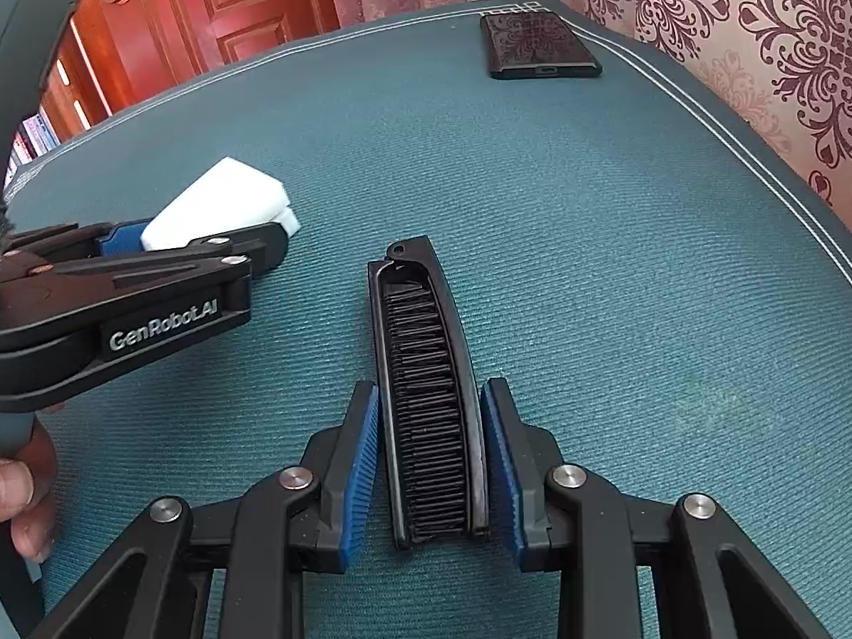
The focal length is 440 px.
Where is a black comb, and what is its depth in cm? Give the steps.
Position in the image: (431, 411)
Opposite edges: (380, 396), (475, 385)
Span in pixels = √((475 − 380)² + (396 − 385)²) = 96 px
True span ≈ 2.5 cm
Depth = focal length × true span / span in pixels = 440 × 2.5 / 96 = 11.5 cm
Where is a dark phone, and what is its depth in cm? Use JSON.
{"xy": [530, 45], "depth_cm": 29.0}
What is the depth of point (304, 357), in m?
0.15
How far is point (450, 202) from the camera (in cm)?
19.0
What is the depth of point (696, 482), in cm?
9.6
